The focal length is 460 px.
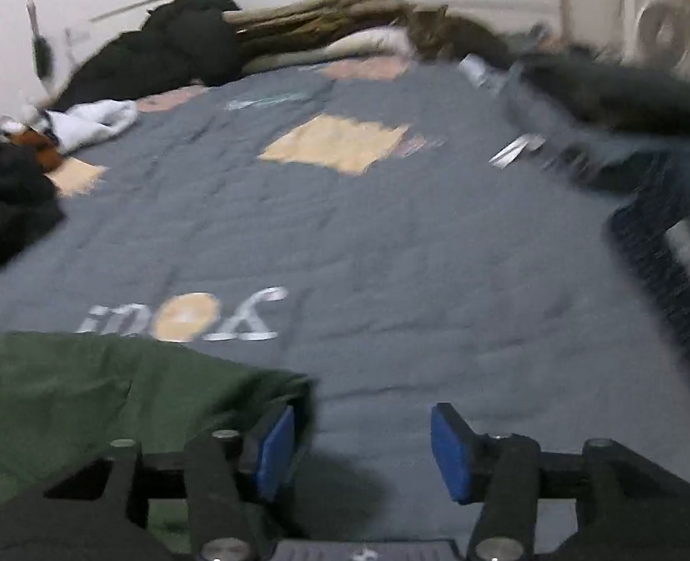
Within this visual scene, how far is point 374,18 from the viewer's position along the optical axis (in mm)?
1221

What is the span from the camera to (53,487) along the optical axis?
6.5cm

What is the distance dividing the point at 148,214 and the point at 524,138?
1.627ft

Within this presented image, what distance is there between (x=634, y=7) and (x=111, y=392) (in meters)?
1.643

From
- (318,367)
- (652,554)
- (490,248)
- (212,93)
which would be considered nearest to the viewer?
(652,554)

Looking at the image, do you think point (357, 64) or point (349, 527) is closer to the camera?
point (349, 527)

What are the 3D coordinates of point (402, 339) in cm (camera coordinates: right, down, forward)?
(4.1, 4.2, 33.1)

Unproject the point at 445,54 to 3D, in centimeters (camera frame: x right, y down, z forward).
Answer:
(26.4, -61.4, 114.0)

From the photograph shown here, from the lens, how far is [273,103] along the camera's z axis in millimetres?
893

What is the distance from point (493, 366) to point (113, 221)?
495 millimetres

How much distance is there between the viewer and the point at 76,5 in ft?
4.559

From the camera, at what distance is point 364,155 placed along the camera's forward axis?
62.5cm

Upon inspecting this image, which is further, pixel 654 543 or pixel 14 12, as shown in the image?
pixel 14 12

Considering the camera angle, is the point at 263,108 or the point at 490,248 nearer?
the point at 490,248

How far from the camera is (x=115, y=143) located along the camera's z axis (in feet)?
2.781

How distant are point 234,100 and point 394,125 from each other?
0.429 metres

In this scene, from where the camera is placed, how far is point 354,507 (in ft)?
0.750

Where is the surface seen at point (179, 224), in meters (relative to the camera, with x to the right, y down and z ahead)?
(-0.192, -0.066, 0.518)

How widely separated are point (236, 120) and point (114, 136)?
290 mm

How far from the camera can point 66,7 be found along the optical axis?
1395 millimetres

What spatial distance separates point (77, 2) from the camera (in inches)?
54.31

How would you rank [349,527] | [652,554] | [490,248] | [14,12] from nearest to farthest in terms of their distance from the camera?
1. [652,554]
2. [349,527]
3. [490,248]
4. [14,12]

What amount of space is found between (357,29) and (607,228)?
1.075 m
